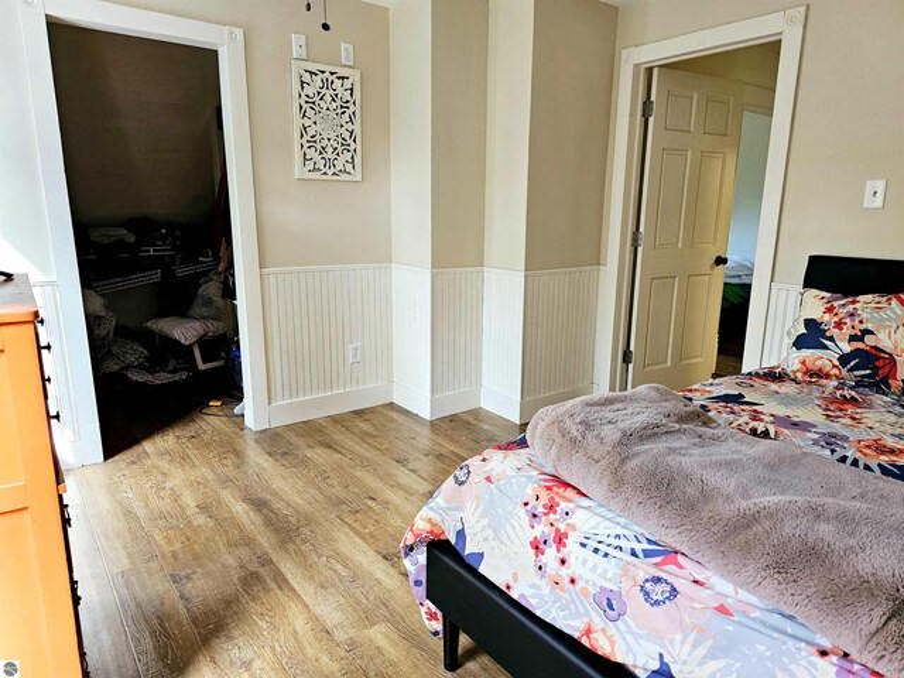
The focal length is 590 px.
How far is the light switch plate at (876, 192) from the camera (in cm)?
246.1
